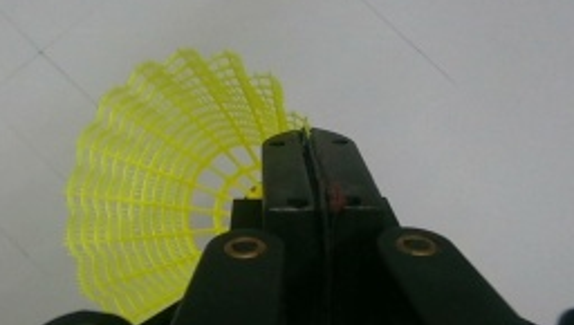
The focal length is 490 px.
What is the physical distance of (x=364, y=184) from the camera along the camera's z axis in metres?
0.100

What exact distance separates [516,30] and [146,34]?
0.170m

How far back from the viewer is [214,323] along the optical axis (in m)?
0.062

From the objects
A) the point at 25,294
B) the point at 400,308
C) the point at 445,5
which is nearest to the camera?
the point at 400,308

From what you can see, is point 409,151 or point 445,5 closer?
point 409,151

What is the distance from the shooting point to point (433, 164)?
0.214m

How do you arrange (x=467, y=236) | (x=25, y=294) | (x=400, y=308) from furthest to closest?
(x=467, y=236) > (x=25, y=294) > (x=400, y=308)

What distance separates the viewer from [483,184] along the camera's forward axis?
0.700 feet

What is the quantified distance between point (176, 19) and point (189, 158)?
0.075 m

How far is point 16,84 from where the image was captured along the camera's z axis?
0.203m

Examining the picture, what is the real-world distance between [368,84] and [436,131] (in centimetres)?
3.6

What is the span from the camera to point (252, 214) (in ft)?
0.331

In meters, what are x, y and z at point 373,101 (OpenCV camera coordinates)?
(0.038, -0.026, 0.218)

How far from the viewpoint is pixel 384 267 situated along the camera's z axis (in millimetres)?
76

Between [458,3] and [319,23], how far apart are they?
6.8cm

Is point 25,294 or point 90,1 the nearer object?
point 25,294

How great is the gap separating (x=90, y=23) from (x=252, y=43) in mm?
70

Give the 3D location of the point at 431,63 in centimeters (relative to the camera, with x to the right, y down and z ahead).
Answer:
(6.5, -4.4, 22.6)

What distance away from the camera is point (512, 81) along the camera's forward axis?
0.228 meters

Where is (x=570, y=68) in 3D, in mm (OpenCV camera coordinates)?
(133, -44, 233)

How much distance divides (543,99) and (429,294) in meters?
0.193

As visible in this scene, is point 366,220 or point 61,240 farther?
point 61,240

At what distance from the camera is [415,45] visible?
22.7 cm
